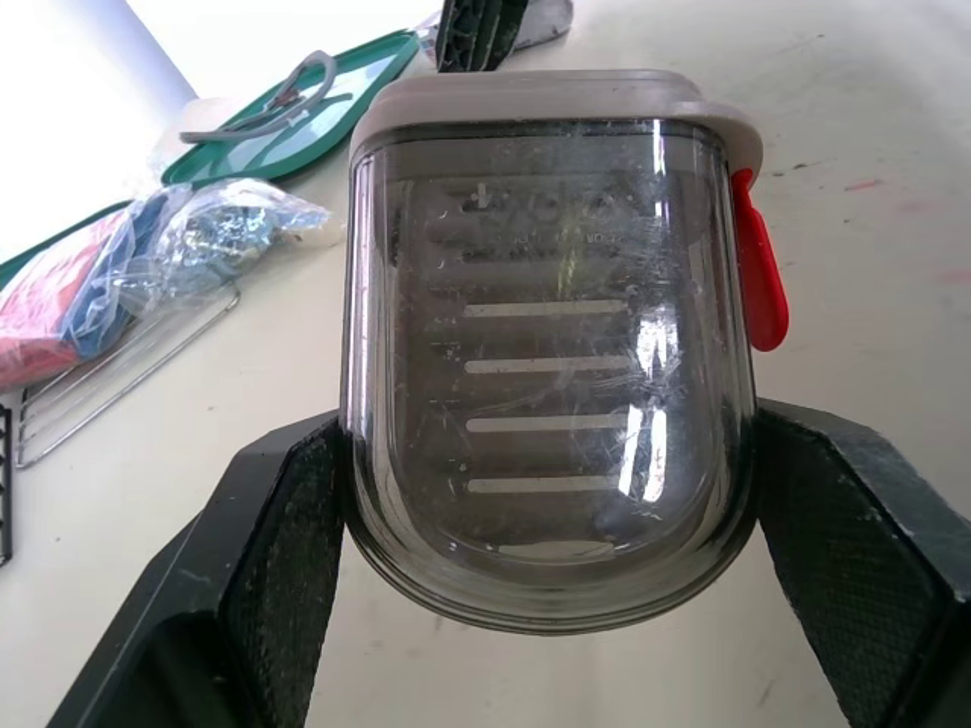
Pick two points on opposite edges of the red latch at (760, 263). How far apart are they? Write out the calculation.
Real span ≈ 3.1 cm
Edges: (749, 171), (771, 351)
Span in pixels = √((771 - 749)² + (351 - 171)²) = 181 px
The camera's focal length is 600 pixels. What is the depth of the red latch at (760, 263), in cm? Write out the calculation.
Depth = focal length × real span / span in pixels = 600 × 3.1 / 181 = 10.3 cm
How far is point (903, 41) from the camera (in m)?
0.25
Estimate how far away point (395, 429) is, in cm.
8.9
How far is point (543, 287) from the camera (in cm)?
9.1
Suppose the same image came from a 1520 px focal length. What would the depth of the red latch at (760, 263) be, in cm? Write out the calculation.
Depth = focal length × real span / span in pixels = 1520 × 3.1 / 181 = 26.0 cm
